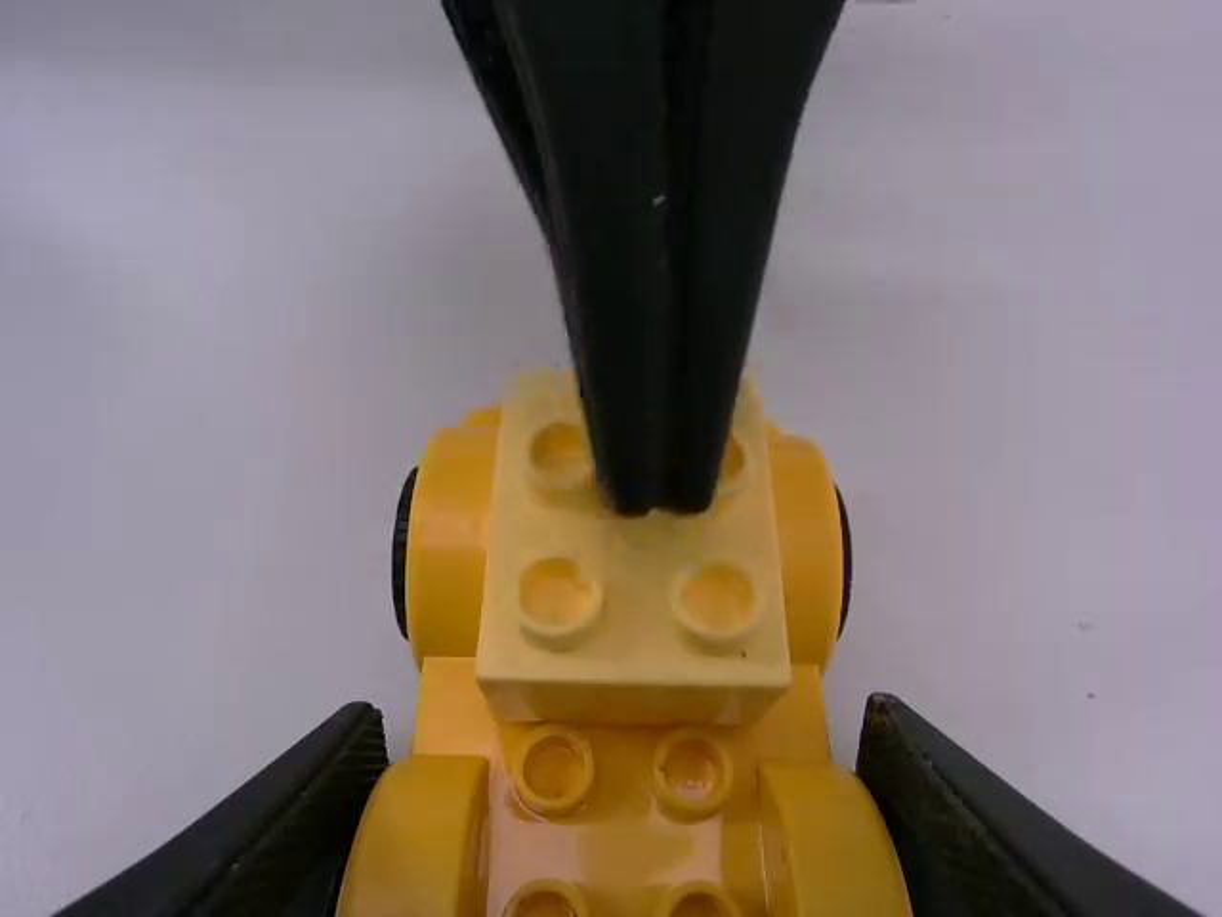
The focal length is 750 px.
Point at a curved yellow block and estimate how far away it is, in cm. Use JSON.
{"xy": [413, 860], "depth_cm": 7.1}
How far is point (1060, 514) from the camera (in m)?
0.134
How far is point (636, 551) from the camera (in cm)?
7.7
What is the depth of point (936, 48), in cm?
22.8
